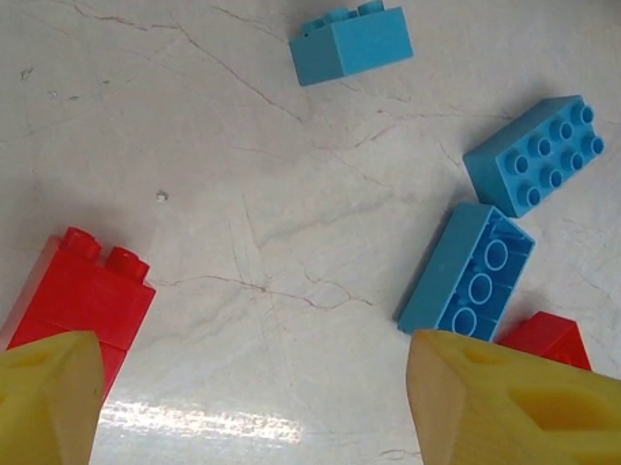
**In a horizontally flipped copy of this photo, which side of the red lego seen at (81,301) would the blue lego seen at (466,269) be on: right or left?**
Left

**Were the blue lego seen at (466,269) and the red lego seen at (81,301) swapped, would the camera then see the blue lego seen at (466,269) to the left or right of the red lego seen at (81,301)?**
Left

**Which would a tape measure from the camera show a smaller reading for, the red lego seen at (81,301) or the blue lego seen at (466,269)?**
The red lego

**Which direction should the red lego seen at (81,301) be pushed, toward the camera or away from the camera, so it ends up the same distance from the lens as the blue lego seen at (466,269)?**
Away from the camera

